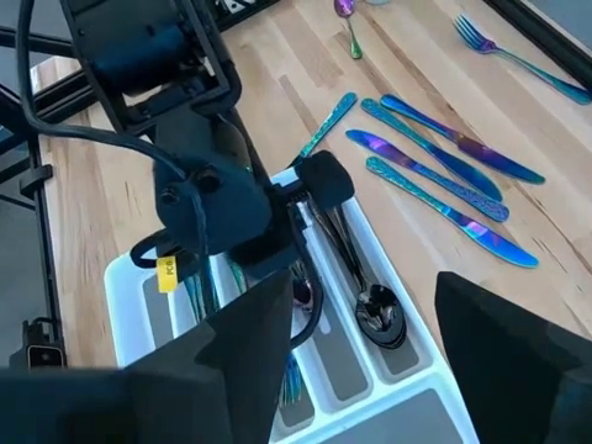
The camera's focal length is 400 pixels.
Checking point x=143, y=20 against point x=67, y=358, the one with less depth is point x=143, y=20.
Checking point x=427, y=111 against point x=33, y=73, the farther from the camera turns out to be point x=33, y=73.
The additional distance from the camera to point x=258, y=33, beyond point x=252, y=254, is 36.5cm.
The direct distance between point x=143, y=20 and point x=339, y=384 works out to 35.3cm.
